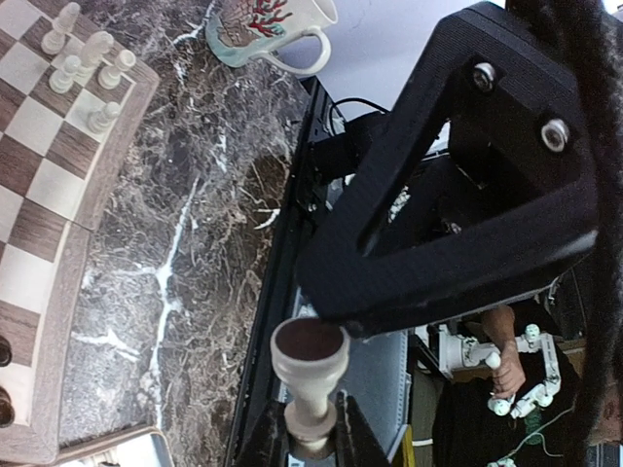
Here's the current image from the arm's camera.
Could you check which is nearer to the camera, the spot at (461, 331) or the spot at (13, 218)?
spot at (13, 218)
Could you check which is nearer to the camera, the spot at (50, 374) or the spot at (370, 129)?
spot at (50, 374)
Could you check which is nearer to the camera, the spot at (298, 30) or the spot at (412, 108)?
spot at (412, 108)
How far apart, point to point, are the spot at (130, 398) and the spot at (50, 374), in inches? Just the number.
2.9
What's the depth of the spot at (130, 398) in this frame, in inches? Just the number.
7.7
